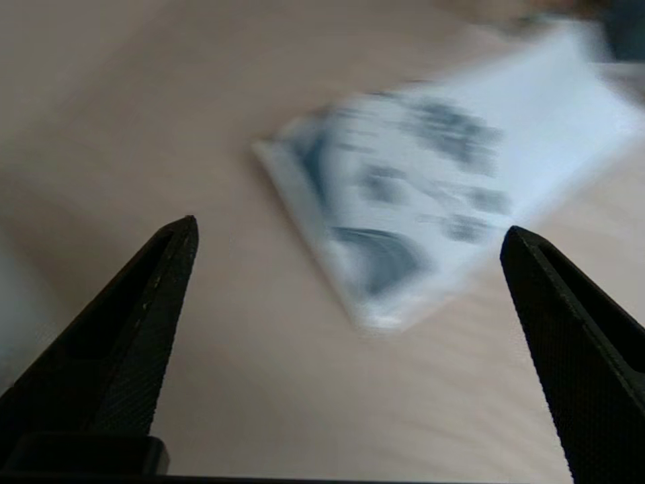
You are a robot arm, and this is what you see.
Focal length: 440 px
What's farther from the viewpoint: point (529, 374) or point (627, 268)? point (627, 268)
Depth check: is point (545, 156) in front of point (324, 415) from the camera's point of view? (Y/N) N
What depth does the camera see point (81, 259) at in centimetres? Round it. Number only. 17
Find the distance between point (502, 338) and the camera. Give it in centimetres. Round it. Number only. 21
